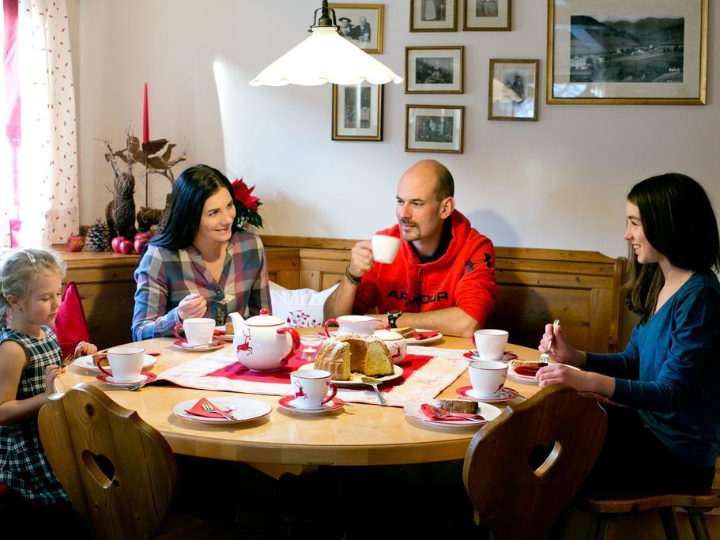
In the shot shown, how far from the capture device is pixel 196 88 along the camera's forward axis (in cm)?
375

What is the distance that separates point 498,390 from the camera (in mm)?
1855

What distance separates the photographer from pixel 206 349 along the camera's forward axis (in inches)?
90.5

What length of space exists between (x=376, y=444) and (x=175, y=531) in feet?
1.92

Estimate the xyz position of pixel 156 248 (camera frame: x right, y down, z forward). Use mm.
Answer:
(-710, -74, 2751)

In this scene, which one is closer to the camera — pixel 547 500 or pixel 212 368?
pixel 547 500

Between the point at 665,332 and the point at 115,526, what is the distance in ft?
4.71

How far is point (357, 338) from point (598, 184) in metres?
1.78

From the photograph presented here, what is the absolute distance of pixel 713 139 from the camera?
3230mm

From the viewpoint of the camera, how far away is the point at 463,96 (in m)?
3.44

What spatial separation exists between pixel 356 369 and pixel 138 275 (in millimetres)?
1067

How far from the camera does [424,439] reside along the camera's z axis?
1599mm

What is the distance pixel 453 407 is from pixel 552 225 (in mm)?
1857

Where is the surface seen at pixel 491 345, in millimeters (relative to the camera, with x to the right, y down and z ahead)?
(364, 211, 2200)

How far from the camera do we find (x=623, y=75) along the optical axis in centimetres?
328

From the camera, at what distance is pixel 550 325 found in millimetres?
2216

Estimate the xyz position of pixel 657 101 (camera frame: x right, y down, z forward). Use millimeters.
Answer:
(1217, -690, 3248)

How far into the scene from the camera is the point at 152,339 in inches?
96.9

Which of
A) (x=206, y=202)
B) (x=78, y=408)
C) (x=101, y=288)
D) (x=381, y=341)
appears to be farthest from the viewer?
(x=101, y=288)

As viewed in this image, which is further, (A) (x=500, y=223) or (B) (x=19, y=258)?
(A) (x=500, y=223)

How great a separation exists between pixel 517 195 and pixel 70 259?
1895 millimetres

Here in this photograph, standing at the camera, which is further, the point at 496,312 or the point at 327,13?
the point at 496,312

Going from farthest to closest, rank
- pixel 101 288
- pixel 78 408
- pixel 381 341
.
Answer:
1. pixel 101 288
2. pixel 381 341
3. pixel 78 408
